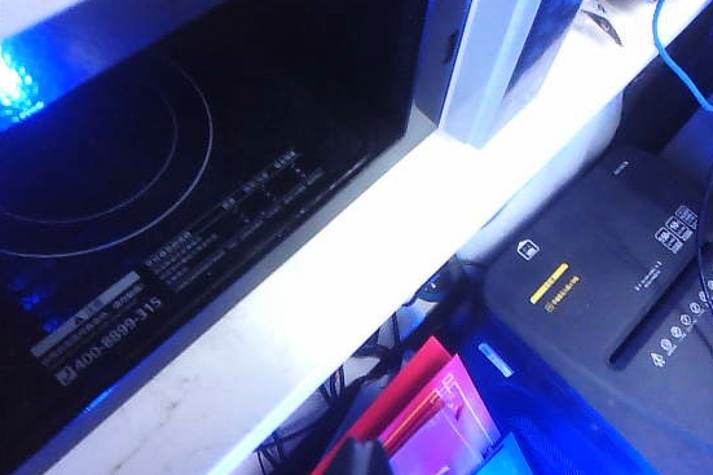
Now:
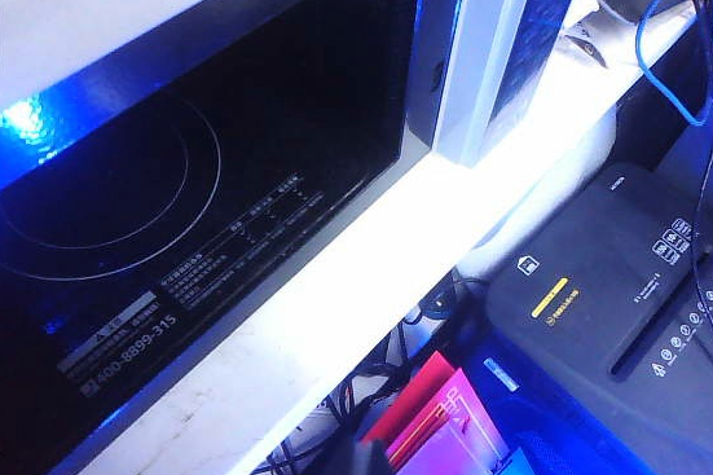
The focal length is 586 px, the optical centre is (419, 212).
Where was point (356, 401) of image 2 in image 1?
[346, 383]
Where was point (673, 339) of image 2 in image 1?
[673, 329]
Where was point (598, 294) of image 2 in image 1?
[598, 281]
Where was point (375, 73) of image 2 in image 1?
[384, 41]
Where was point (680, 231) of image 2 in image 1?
[683, 218]
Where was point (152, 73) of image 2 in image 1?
[137, 27]
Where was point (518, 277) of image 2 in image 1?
[517, 261]
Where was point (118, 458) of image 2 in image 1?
[98, 448]
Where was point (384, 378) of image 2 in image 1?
[376, 360]
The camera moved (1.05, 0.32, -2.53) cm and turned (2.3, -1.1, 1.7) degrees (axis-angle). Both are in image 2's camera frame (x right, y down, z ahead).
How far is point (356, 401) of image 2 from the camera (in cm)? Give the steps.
Match in image 1: (346, 383)
Lens distortion: small
Corrected for the turn = (346, 383) rotated by (-2.3, 1.1, -1.7) degrees = (362, 410)
Shift in y = 410 − 401 = 9 px, too small to triangulate
Depth ≈ 78.6 cm
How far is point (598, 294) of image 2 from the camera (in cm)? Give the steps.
Match in image 1: (598, 281)
Lens distortion: small
Corrected for the turn = (598, 281) rotated by (-2.3, 1.1, -1.7) degrees = (614, 300)
Shift in x = 614 − 598 = 16 px
Pixels from centre = 614 − 419 = 195 px
Depth = (focal length × move right − pixels from centre × move ahead) / shift = (586 × 1.05 − 195 × (-2.53)) / 16 = (615.3 − (-493.35)) / 16 = 1108.65 / 16 = 69.3 cm
